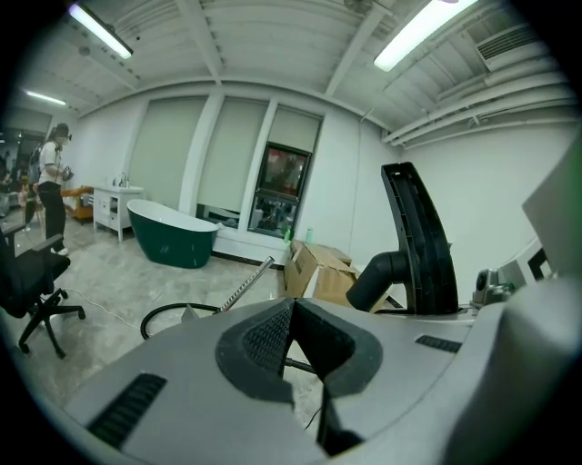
1. Give me the range from the camera to the spot at 334,234.
The depth is 2.06 m.
2. Need to know how much deeper the spot at 229,288 is than the spot at 372,298.
The gap is 1.22 m.
3. How distant is the spot at 314,190 from the spot at 229,288?
Just about 1.65 m.
